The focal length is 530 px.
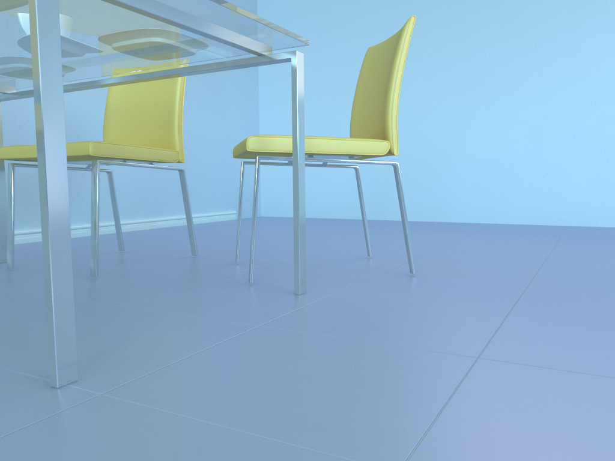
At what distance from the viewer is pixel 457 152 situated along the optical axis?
325 centimetres

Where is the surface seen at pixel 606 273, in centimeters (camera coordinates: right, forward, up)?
(83, 147, -12)

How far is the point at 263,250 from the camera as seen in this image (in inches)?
80.6

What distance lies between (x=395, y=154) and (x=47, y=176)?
960 mm

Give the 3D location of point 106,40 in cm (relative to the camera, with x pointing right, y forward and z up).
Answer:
(-45, 118, 42)

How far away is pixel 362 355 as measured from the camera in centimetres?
81

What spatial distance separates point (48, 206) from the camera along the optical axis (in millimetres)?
666

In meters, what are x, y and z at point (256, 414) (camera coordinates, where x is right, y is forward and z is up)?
(-0.06, 0.60, -0.21)

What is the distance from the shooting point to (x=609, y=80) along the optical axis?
2798 millimetres

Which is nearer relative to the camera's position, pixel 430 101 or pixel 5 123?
pixel 5 123

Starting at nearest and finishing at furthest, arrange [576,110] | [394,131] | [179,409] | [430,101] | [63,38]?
[179,409] → [63,38] → [394,131] → [576,110] → [430,101]

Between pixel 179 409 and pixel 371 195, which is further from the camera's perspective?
pixel 371 195

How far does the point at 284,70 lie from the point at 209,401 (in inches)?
138

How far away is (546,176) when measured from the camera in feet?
9.84

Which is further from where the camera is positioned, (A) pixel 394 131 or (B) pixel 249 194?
(B) pixel 249 194

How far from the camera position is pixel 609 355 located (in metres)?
0.79

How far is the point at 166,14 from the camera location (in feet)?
3.11

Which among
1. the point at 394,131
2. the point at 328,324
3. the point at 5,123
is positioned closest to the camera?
the point at 328,324

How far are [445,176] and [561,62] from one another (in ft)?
2.89

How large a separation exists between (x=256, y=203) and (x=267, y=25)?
17.3 inches

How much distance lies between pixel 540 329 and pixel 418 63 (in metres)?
2.71

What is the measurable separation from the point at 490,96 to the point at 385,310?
95.5 inches

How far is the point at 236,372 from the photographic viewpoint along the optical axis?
0.74m
